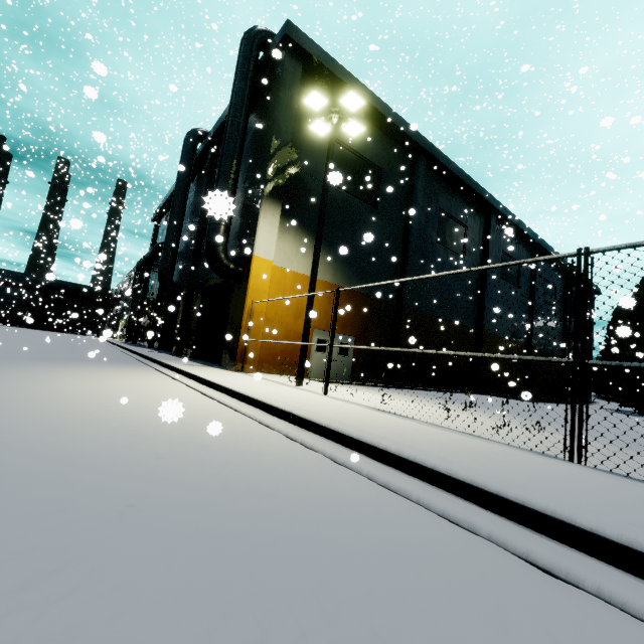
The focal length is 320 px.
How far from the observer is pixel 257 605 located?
155 centimetres

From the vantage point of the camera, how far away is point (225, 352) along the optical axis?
15.5 metres

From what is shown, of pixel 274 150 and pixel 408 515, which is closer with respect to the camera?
pixel 408 515

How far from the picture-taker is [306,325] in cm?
1059

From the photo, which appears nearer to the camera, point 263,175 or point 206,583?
point 206,583

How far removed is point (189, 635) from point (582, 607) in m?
2.14

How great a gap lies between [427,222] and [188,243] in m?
18.1

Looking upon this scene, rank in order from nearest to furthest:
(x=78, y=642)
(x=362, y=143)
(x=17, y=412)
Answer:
(x=78, y=642), (x=17, y=412), (x=362, y=143)

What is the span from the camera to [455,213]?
79.9 ft

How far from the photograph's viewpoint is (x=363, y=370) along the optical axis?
1827cm

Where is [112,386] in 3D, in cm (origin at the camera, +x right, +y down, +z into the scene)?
(-477, 148, 732)

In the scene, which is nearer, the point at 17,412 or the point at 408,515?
the point at 408,515

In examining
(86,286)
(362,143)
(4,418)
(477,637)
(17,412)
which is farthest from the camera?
(86,286)

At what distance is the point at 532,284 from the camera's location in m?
32.5

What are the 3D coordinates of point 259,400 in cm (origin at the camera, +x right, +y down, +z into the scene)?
(-126, 158, 644)

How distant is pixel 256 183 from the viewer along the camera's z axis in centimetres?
1485

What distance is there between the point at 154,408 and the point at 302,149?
47.5 feet

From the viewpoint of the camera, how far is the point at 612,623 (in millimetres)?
1739

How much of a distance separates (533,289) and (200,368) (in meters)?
33.1

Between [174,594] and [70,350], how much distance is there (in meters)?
19.8

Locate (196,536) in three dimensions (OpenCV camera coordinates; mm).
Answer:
(-789, 1353, 2027)

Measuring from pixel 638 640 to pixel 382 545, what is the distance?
52.2 inches

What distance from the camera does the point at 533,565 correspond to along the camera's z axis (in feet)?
7.22
